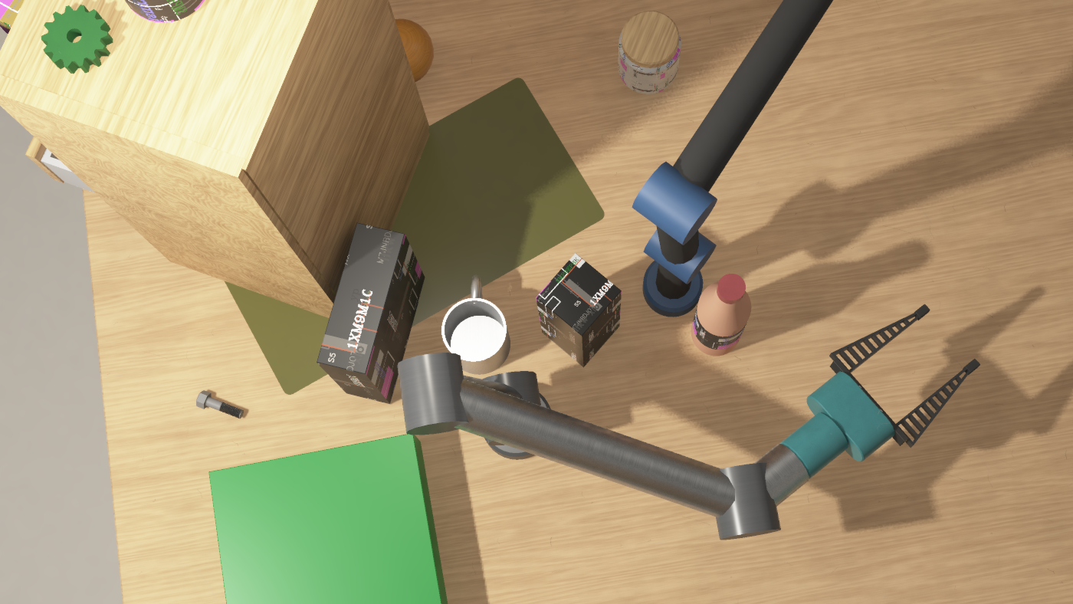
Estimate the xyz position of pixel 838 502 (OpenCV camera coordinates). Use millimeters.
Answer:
(358, 238, 1791)

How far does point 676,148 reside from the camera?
74.79 inches

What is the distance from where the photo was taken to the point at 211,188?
136.9cm

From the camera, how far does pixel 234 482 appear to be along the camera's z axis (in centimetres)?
174.8

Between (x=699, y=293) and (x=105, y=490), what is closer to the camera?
(x=699, y=293)

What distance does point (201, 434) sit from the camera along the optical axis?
6.040 ft

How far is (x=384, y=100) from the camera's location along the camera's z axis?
1650 mm

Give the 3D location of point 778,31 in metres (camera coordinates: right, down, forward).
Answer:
(0.237, -0.265, 1.478)

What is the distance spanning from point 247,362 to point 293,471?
181 millimetres

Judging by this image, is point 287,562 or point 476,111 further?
point 476,111

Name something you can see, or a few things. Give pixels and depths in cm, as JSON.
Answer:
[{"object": "mug", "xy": [477, 333], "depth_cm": 185.2}]

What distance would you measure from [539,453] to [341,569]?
0.31 metres

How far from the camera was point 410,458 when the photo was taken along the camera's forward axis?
1746 millimetres

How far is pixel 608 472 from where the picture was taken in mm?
1571

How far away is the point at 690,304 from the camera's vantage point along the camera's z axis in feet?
5.97

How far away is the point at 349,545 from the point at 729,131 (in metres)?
0.66

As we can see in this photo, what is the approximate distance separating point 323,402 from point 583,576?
14.99 inches

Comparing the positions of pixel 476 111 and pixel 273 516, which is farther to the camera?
pixel 476 111
